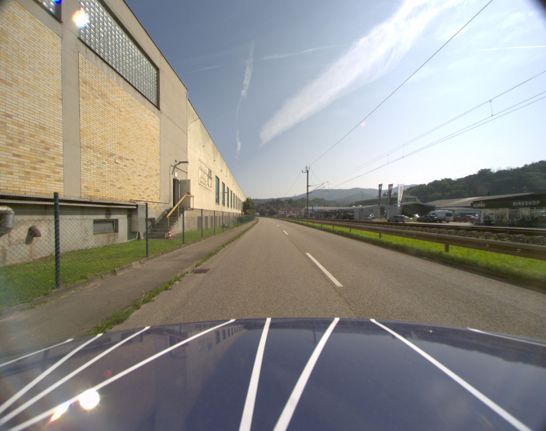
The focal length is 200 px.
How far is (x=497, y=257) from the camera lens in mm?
5193

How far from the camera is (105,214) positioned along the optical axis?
8021 mm

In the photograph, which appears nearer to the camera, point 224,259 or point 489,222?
point 224,259

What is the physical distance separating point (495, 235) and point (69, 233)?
17.8 meters

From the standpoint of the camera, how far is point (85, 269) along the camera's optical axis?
534 cm

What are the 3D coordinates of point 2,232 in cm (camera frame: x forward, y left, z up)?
(479, 664, -40)

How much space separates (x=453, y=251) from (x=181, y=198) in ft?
48.4

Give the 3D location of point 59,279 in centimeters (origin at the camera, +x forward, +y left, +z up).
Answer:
(427, 466, -140)

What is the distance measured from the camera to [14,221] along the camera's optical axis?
17.0 ft

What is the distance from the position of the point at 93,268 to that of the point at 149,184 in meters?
6.46

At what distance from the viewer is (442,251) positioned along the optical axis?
7747mm

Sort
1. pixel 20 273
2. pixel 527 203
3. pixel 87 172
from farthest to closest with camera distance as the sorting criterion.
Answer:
pixel 527 203, pixel 87 172, pixel 20 273

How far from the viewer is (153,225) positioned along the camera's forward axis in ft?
37.0

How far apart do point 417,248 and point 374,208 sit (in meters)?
62.2

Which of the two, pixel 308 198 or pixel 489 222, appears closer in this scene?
pixel 489 222

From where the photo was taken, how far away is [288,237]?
1498 centimetres

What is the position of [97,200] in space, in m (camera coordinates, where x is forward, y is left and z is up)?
(7.66, 6.79, 0.58)

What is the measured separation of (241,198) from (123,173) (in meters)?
65.2

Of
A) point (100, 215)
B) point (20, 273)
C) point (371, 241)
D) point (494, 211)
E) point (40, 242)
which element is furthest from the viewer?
point (494, 211)

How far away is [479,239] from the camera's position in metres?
9.75

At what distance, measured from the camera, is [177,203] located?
14.0 m

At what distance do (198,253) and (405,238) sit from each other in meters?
8.87
